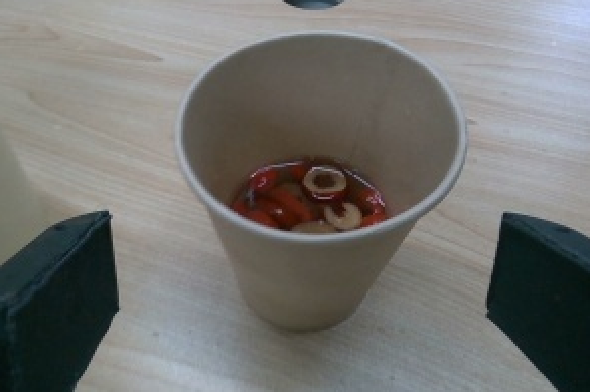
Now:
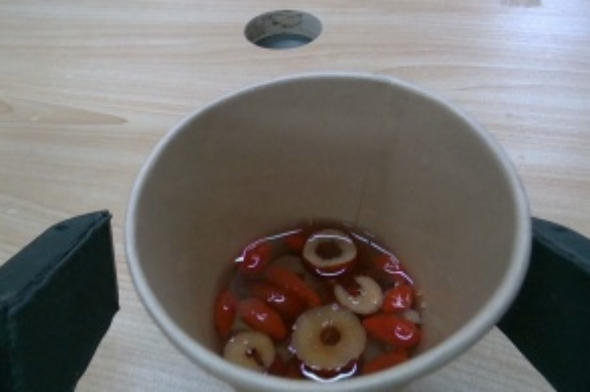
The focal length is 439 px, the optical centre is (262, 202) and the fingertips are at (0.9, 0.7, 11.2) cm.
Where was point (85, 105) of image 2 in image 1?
[125, 41]
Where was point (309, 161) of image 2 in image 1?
[316, 104]
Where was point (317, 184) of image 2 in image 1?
[321, 125]
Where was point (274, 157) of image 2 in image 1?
[289, 98]
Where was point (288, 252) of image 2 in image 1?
[291, 180]
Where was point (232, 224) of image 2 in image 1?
[251, 150]
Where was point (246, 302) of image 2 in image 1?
[253, 212]
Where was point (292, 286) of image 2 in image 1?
[291, 205]
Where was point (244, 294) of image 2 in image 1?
[252, 206]
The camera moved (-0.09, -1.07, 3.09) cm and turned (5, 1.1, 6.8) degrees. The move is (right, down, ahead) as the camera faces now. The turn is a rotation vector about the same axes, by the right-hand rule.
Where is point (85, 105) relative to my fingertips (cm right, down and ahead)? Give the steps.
Match in image 1: (125, 41)
Lens distortion: small
With the camera's turn undone = (125, 41) rotated by (-5, -1.1, -6.8) degrees = (104, 100)
Parallax in x = 104 - 85 = 19 px
Pixels from centre = 104 - 262 = -158 px
Depth = (focal length · move right - pixels from centre · move ahead) / parallax = (439 · (-0.09) - (-158) · 3.09) / 19 = (-39.51 - (-488.22)) / 19 = 448.71 / 19 = 23.6 cm
Right of the camera = (x - centre x) · depth / focal length = (85 - 262) · 23.6 / 439 = -9.5 cm
Down from the camera = (y - centre y) · depth / focal length = (105 - 202) · 23.6 / 439 = -5.2 cm
Offset = (right, down, depth) - fingertips = (-9.5, -5.2, 23.6) - (0.9, 0.7, 11.2) = (-10.4, -5.9, 12.4) cm
Between the fingers? no
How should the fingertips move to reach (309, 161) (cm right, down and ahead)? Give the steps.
Match in image 1: (316, 104)
Lens distortion: small, but there's too little parallax to triangulate reliably
Depth by eye ≈ 12.1 cm
Right of the camera = (x - centre x) · depth / focal length = (309 - 262) · 12.1 / 439 = 1.3 cm
Down from the camera = (y - centre y) · depth / focal length = (161 - 202) · 12.1 / 439 = -1.1 cm
Offset = (right, down, depth) - fingertips = (1.3, -1.1, 12.1) - (0.9, 0.7, 11.2) = (0.4, -1.8, 0.9) cm
Between the fingers? maybe
